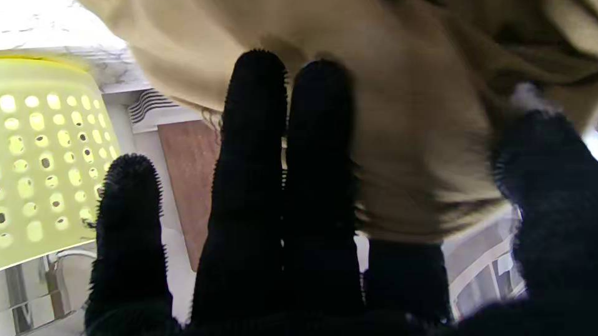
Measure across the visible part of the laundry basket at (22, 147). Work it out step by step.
Actual span ~ 16.6 cm
Edges: (21, 59), (21, 261)
Span in pixels = 261 - 59 = 202 px
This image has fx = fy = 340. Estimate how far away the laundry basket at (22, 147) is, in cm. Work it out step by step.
Depth = focal length * actual span / span in pixels = 340 * 16.6 / 202 = 27.9 cm
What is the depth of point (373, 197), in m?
0.094
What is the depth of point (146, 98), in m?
0.529
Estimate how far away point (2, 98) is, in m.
0.274
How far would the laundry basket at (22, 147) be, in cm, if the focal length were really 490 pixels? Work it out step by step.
Depth = focal length * actual span / span in pixels = 490 * 16.6 / 202 = 40.3 cm
